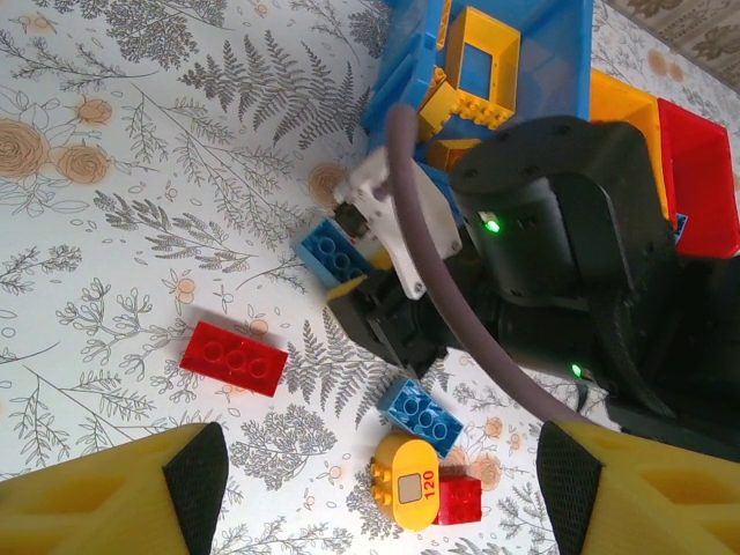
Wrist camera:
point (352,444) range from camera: 0.343 metres
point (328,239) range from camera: 0.335 metres
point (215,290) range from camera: 0.321 metres
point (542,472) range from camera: 0.092 metres
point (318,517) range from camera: 0.324 metres
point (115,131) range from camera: 0.311 metres
